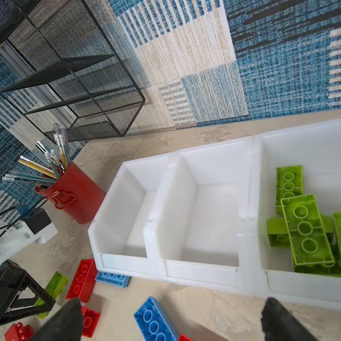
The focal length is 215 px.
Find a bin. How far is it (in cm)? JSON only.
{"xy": [327, 290], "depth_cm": 18.9}
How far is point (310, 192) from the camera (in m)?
0.287
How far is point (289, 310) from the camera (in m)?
0.224
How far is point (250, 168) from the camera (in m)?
0.259
